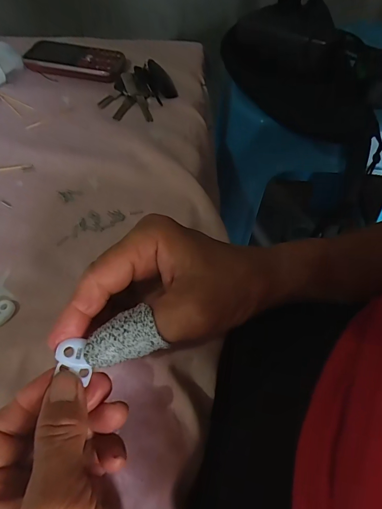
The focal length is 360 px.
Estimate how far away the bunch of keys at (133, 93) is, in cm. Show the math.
Edges: (114, 119), (164, 69)
True size across the line of sight ≈ 8.1 cm
Size in the image = √((164 − 114)² + (119 − 69)²) = 71 px
Distance from the camera = focal length × true size / size in the image = 360 × 8.1 / 71 = 41.1 cm
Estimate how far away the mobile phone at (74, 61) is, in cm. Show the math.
Edges: (23, 54), (125, 69)
True size across the line of sight ≈ 12.8 cm
Size in the image = √((125 − 23)² + (69 − 54)²) = 103 px
Distance from the camera = focal length × true size / size in the image = 360 × 12.8 / 103 = 44.7 cm
